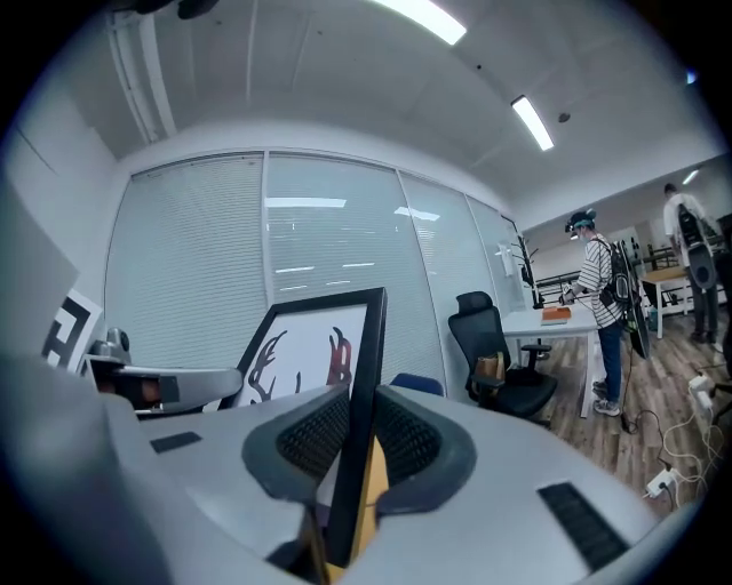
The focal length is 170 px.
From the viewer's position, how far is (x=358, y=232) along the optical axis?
3.486ft

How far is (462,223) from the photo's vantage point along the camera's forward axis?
5.387 ft

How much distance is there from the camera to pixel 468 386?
3.394ft

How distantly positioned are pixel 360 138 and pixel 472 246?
5.099 feet

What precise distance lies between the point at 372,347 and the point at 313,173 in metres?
1.299

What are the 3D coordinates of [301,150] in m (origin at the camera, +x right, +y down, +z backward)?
(-0.465, -1.049, -0.968)

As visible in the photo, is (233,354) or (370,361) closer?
(370,361)

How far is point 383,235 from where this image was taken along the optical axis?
114.4 centimetres

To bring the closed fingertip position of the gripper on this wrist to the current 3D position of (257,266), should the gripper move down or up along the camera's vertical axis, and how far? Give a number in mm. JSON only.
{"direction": "up", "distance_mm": 206}

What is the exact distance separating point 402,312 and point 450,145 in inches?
111.34

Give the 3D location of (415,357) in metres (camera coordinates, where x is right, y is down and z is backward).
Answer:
(0.328, 0.403, -1.093)

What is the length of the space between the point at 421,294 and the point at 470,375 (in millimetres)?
678

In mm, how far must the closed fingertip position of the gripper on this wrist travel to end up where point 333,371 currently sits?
20

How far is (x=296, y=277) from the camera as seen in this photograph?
0.862 meters

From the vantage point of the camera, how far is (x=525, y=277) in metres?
1.892

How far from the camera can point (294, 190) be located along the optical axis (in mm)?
925

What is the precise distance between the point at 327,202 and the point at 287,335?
1.084 m

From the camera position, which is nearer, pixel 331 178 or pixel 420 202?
pixel 331 178

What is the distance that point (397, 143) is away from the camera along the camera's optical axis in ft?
4.794

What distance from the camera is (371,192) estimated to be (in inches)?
46.01

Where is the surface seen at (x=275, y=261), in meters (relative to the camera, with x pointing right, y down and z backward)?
(-0.476, -0.187, -0.826)

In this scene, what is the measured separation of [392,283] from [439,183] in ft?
4.592

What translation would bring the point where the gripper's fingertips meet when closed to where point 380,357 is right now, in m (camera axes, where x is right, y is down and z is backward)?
(0.016, -0.011, -0.009)

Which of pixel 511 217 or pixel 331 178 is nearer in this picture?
pixel 331 178

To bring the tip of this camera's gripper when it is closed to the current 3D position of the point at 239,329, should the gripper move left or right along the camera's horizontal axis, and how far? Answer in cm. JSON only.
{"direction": "left", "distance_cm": 59.6}

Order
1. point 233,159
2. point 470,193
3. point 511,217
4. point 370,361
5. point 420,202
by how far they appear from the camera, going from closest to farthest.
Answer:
point 370,361 → point 233,159 → point 420,202 → point 470,193 → point 511,217

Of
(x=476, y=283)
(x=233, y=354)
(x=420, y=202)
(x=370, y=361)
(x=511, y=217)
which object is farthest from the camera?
(x=511, y=217)
